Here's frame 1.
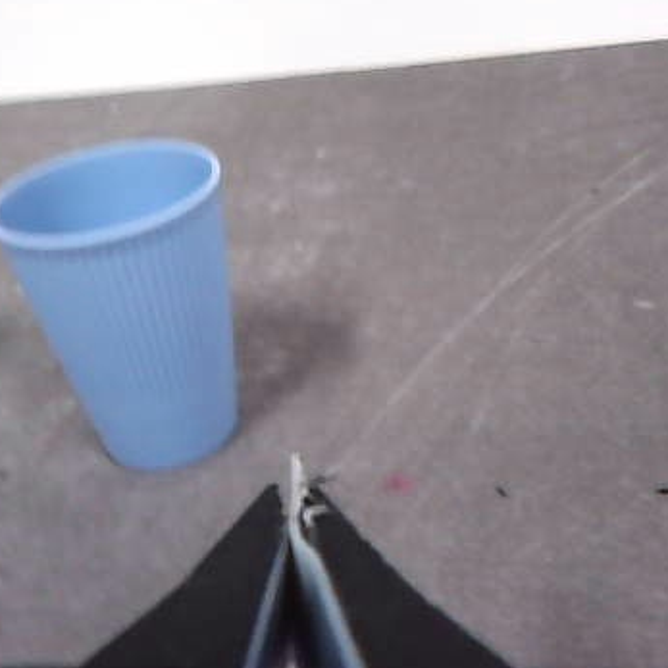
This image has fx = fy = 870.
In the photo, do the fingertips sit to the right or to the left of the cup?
right

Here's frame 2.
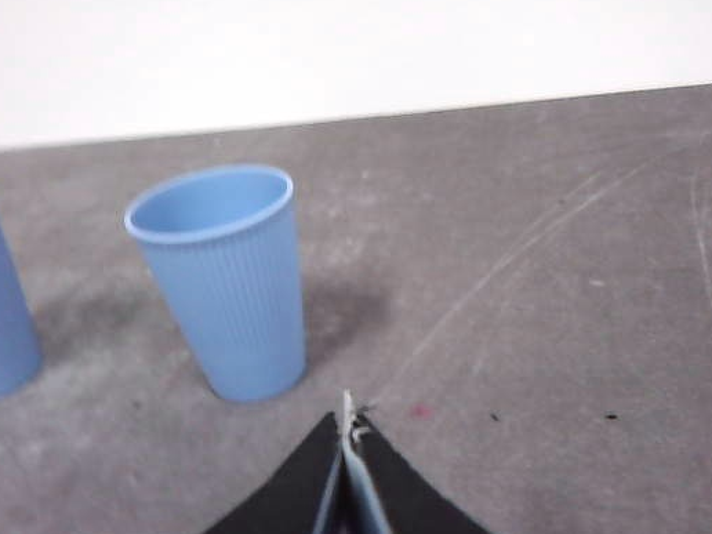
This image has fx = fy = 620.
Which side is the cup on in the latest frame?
left

